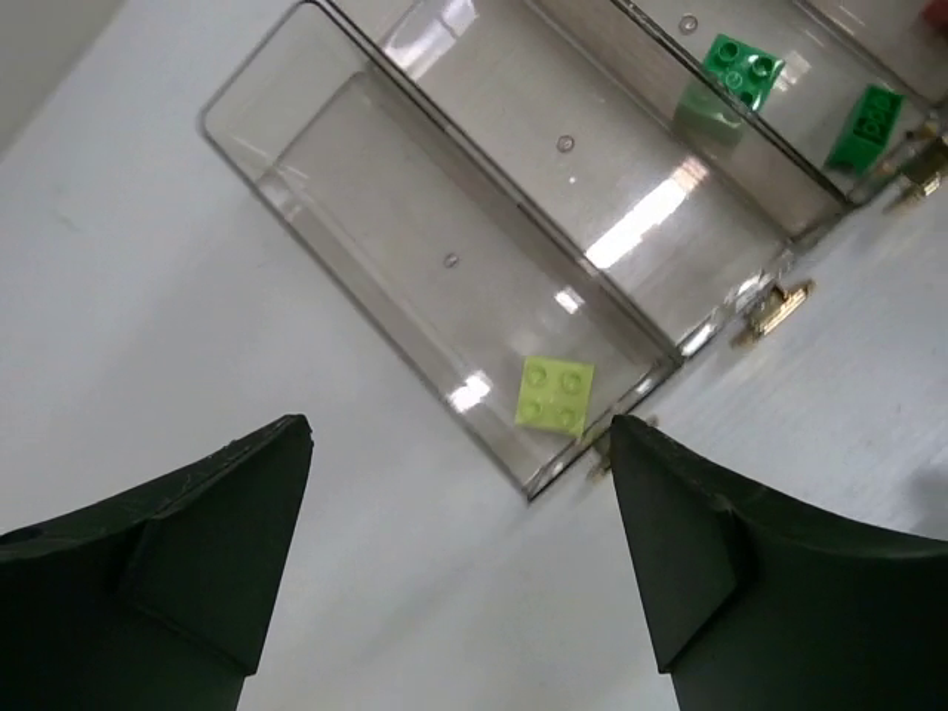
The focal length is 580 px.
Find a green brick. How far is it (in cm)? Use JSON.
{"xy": [554, 385], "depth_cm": 26.4}
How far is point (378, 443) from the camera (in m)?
0.303
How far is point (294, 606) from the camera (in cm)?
31.2
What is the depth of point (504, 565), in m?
0.289
